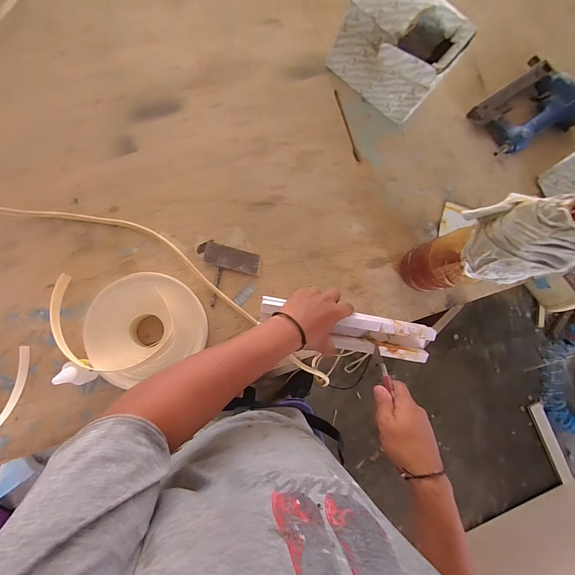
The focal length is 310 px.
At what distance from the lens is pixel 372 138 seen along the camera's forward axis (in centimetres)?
62.4

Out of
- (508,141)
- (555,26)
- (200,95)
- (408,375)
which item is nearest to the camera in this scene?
(200,95)

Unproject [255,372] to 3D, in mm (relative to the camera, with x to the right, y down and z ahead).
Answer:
(-41, 104, 370)

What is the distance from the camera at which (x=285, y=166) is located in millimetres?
581

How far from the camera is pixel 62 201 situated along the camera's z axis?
1.625 ft

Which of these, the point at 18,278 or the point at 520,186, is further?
the point at 520,186

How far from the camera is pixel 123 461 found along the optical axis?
22.6 centimetres

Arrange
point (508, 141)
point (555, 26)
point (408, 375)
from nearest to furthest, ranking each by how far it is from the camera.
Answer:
point (508, 141) → point (555, 26) → point (408, 375)

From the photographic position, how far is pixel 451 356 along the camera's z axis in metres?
1.549

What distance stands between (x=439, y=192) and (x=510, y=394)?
1.395m

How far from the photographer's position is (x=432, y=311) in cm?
60.8

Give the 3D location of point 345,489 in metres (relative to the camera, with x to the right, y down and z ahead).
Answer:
(0.056, 0.204, 0.310)

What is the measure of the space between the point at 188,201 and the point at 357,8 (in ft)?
1.353

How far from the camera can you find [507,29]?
2.360ft

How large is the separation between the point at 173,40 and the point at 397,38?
1.283 ft

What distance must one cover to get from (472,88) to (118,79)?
0.693m

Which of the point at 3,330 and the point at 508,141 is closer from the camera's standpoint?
the point at 3,330

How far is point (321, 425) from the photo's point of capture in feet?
1.943

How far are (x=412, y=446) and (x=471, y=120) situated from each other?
2.084 feet

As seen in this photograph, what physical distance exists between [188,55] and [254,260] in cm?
40.1

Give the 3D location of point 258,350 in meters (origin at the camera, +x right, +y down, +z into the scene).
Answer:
(-0.037, 0.077, 0.370)

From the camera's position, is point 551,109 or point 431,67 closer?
point 431,67

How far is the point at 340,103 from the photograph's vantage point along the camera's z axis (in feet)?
2.045
